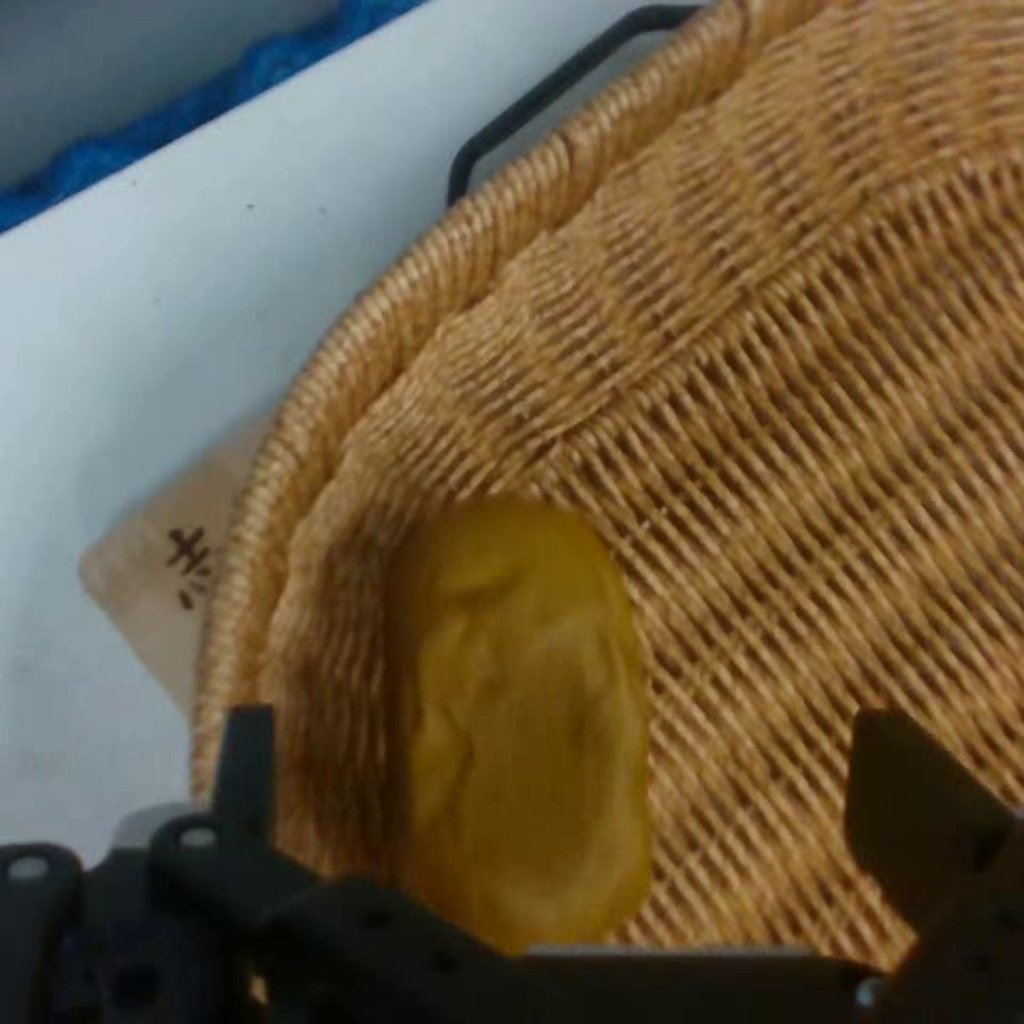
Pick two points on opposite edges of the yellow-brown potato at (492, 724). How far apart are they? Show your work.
Actual span ≈ 4.8 cm
Edge pixels: (394, 728), (644, 720)
Apparent span = √((644 - 394)² + (728 - 720)²) = 250 px
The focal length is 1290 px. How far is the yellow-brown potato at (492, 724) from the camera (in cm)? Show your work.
Distance = focal length · actual span / apparent span = 1290 · 4.8 / 250 = 24.8 cm
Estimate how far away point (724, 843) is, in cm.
29.0
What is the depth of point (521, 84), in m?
0.35
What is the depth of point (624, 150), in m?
0.26
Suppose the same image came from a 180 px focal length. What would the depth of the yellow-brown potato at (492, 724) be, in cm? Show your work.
Distance = focal length · actual span / apparent span = 180 · 4.8 / 250 = 3.5 cm
